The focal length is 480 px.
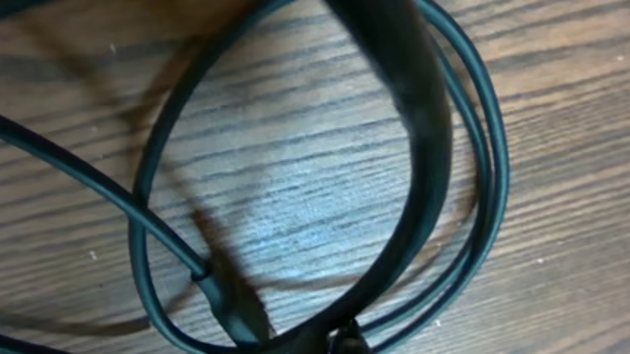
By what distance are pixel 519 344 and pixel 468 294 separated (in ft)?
0.143

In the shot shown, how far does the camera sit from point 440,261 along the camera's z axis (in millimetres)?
156

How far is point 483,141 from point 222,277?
83 mm

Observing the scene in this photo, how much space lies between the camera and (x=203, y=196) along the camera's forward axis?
12.9 cm

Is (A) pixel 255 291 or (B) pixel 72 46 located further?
(A) pixel 255 291

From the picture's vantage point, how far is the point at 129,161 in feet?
0.396

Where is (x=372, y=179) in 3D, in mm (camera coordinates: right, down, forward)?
(16, 1, 135)

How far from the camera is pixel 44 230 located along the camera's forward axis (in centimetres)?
12.7

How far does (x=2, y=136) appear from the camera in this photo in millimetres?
106

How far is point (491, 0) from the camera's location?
114 millimetres

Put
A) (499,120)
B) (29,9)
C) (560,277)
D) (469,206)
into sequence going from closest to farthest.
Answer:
(29,9)
(499,120)
(469,206)
(560,277)

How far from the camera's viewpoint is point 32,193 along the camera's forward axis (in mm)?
121

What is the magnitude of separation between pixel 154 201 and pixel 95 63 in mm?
38

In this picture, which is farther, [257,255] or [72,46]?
[257,255]

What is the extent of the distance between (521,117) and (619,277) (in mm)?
92

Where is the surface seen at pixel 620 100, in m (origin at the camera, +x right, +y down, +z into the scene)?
(0.090, -0.023, 0.135)

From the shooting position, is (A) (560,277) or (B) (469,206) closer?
(B) (469,206)

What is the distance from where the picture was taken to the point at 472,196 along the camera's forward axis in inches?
5.67

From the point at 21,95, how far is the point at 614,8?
0.481ft

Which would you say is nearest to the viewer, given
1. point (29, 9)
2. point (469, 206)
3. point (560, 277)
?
point (29, 9)

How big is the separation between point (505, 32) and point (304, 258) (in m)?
0.085

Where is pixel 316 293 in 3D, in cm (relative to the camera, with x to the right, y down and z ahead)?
(0.1, 3.8, 15.4)

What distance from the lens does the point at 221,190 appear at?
0.424 feet
